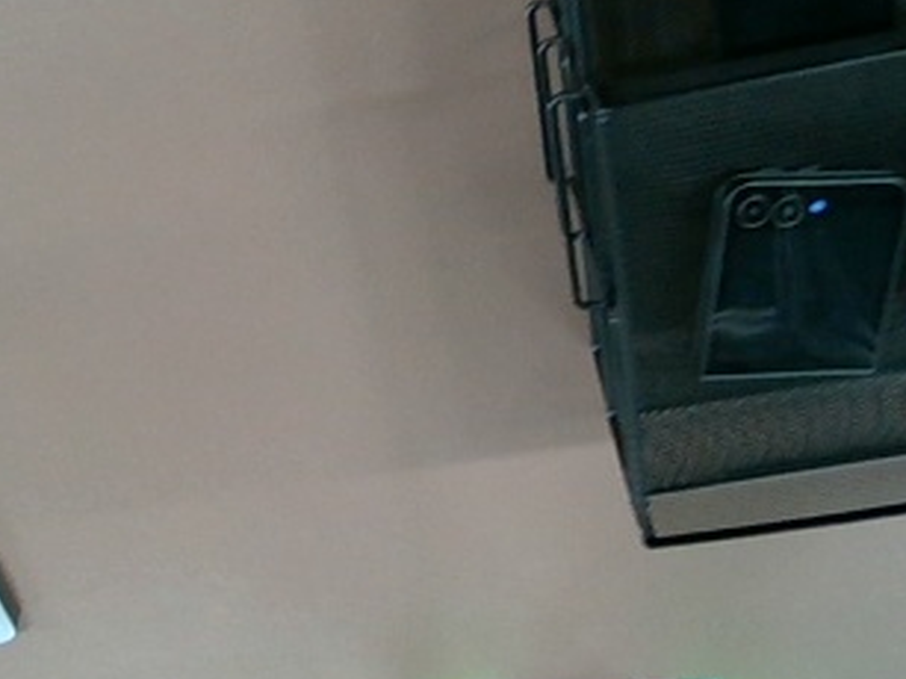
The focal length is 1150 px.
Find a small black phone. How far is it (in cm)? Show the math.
Location: (804, 240)
Endpoints: (706, 274), (895, 274)
Size in the image = 895 - 706 = 189 px
Real size ≈ 7.2 cm
Depth = focal length · real size / size in the image = 1150 · 7.2 / 189 = 43.8 cm
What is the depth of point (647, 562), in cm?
68.1
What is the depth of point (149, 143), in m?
0.559
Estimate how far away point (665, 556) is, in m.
0.678
